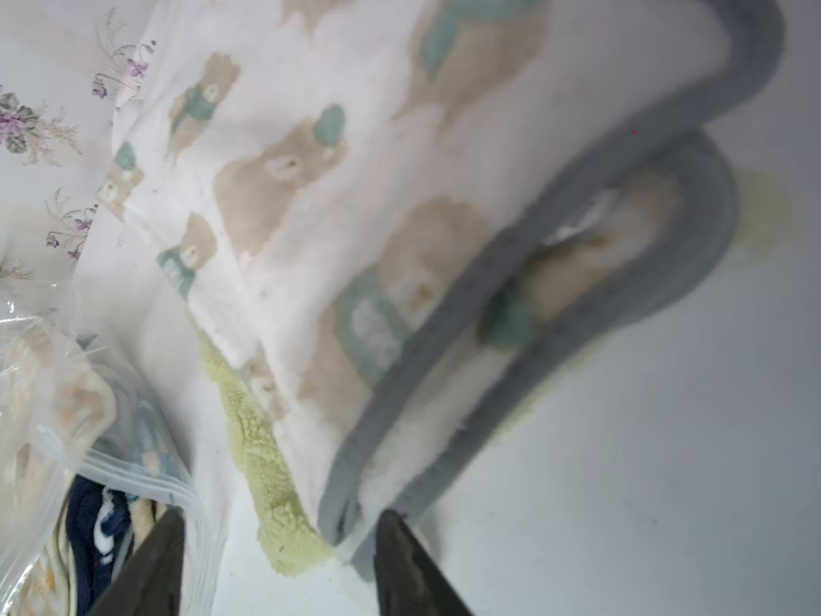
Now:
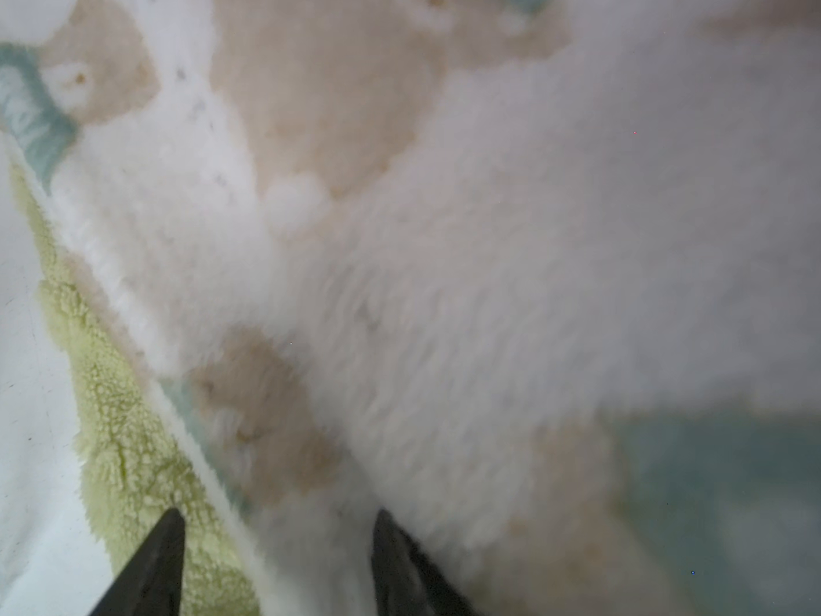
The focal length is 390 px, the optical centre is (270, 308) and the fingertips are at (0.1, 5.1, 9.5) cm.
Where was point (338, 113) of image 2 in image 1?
[252, 225]
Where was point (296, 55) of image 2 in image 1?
[240, 209]
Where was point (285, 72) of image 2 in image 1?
[239, 217]
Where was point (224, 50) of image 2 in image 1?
[224, 219]
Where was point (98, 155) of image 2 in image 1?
[202, 281]
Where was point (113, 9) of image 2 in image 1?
[199, 218]
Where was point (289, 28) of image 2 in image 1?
[236, 201]
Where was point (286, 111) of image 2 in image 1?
[243, 231]
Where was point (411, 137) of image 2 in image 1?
[277, 224]
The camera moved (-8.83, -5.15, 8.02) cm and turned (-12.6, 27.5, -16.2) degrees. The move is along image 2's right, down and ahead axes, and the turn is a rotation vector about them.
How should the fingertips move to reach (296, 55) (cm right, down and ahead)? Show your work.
Same point in image 1: (240, 209)
Lens distortion: small
With the camera's turn undone = (240, 209) rotated by (12.6, -27.5, 16.2) degrees = (70, 48)
Shift in x = 70 - 296 = -226 px
Pixels from centre = 70 - 270 = -200 px
Depth = (focal length · move right - pixels from centre · move ahead) / shift = (390 · (-8.83) - (-200) · 8.02) / (-226) = (-3443.7 - (-1604)) / (-226) = -1839.7 / (-226) = 8.1 cm
Right of the camera ≈ 0.5 cm
Down from the camera ≈ -4.9 cm
From the fingertips = (right, down, depth) - fingertips = (0.5, -4.9, 8.1) - (0.1, 5.1, 9.5) = (0.4, -10.0, -1.4) cm
Between the fingers? no
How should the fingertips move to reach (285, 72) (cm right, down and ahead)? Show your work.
Same point in image 1: (239, 217)
Lens distortion: small
With the camera's turn undone = (239, 217) rotated by (12.6, -27.5, 16.2) degrees = (66, 58)
Shift in x = 66 - 285 = -219 px
Pixels from centre = 66 - 270 = -204 px
Depth = (focal length · move right - pixels from centre · move ahead) / shift = (390 · (-8.83) - (-204) · 8.02) / (-219) = (-3443.7 - (-1636.08)) / (-219) = -1807.62 / (-219) = 8.3 cm
Right of the camera ≈ 0.3 cm
Down from the camera ≈ -4.6 cm
From the fingertips = (right, down, depth) - fingertips = (0.3, -4.6, 8.3) - (0.1, 5.1, 9.5) = (0.2, -9.7, -1.2) cm
Between the fingers? no
